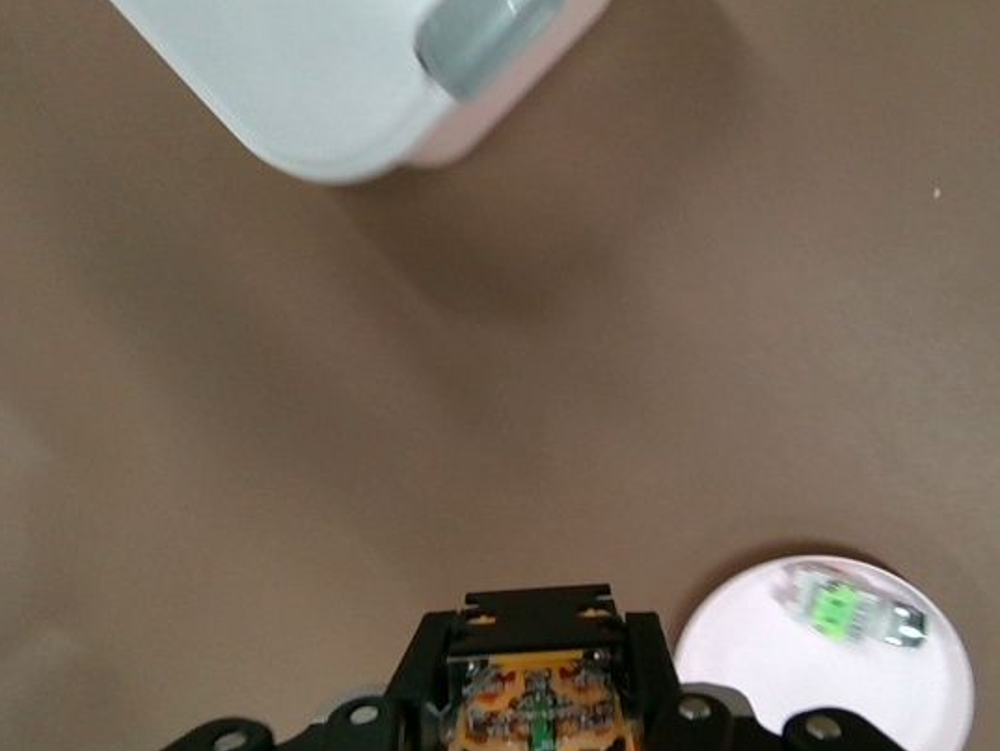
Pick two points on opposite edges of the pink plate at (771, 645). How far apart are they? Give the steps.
Physical span ≈ 17.7 cm
Opposite edges: (694, 615), (973, 688)
Apparent span = √((973 − 694)² + (688 − 615)²) = 288 px
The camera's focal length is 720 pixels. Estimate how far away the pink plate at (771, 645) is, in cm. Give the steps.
Depth = focal length × physical span / apparent span = 720 × 17.7 / 288 = 44.2 cm
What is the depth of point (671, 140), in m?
0.45
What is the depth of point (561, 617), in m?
0.14
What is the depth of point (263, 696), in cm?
54.5
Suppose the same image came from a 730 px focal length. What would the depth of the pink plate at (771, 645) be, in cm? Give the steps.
Depth = focal length × physical span / apparent span = 730 × 17.7 / 288 = 44.9 cm
